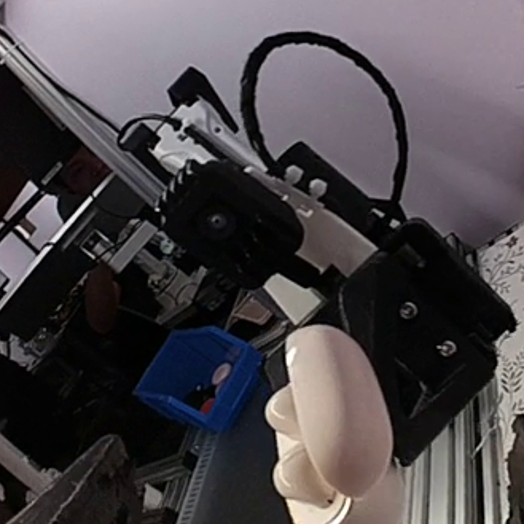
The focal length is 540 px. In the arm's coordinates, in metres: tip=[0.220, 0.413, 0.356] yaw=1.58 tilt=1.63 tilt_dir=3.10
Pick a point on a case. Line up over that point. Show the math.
Case: pixel (344, 445)
Spot straight below the gripper: right of the image
Gap right in the image ≈ -0.003 m
Gap up in the image ≈ 0.013 m
Image right, in the arm's axes = (cos(yaw), sin(yaw)) = (cos(1.58), sin(1.58)) = (-0.009, 1.000)
Image up, in the arm's axes = (-sin(yaw), cos(yaw)) = (-1.000, -0.009)
Move = gap right × image right + gap up × image up = -0.003 × (-0.009, 1.000) + 0.013 × (-1.000, -0.009) = (-0.013, -0.003) m
New position = tip + move = (0.220, 0.413) + (-0.013, -0.003) = (0.207, 0.410) m
Length of the move = √((-0.013)² + (-0.003)²) = 0.013 m
Lined up before the move (within 0.02 m)? 0.013 < 0.02, so yes
